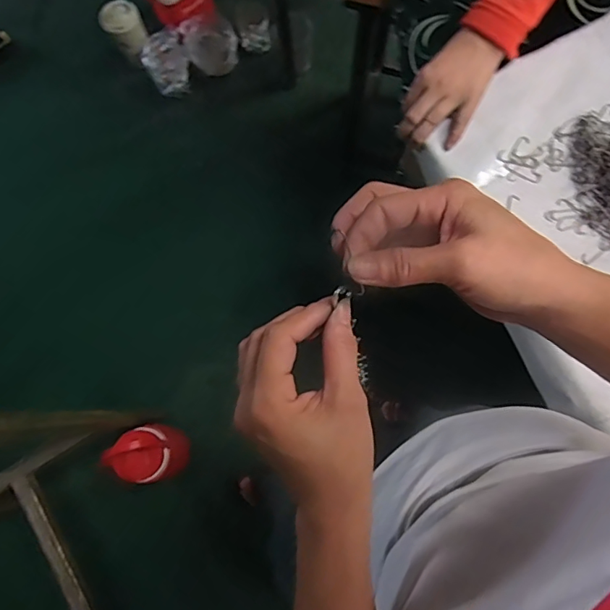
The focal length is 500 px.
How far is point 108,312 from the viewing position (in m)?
1.23

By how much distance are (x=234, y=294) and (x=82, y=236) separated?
0.39 metres

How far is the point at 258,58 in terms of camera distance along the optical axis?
1368 mm

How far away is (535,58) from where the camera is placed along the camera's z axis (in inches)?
22.20

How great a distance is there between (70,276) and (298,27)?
84.8 centimetres

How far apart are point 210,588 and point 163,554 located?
0.489 ft

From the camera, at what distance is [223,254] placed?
133.3 cm

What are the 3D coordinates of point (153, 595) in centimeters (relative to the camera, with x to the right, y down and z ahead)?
(-35.5, 68.5, 116.9)

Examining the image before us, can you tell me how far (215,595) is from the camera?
4.091 ft

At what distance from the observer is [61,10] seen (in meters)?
1.51

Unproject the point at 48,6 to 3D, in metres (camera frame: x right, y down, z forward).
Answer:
(-0.756, -0.881, 1.522)

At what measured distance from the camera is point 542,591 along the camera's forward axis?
0.20 m

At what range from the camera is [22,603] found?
6.046ft

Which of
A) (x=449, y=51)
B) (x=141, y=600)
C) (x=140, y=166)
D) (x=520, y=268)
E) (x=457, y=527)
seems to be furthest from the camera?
(x=140, y=166)

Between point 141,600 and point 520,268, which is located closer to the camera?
point 520,268

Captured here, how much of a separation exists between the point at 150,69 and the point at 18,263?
0.59m

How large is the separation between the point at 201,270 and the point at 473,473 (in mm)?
1053

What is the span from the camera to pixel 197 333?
1309 mm

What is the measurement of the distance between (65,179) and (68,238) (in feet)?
0.46

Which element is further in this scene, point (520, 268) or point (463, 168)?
point (463, 168)

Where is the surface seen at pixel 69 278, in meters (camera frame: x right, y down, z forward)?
(-0.559, -0.063, 1.208)

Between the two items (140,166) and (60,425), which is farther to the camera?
(140,166)

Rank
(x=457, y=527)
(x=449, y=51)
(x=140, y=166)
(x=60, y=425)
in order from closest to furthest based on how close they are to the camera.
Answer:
1. (x=457, y=527)
2. (x=449, y=51)
3. (x=60, y=425)
4. (x=140, y=166)
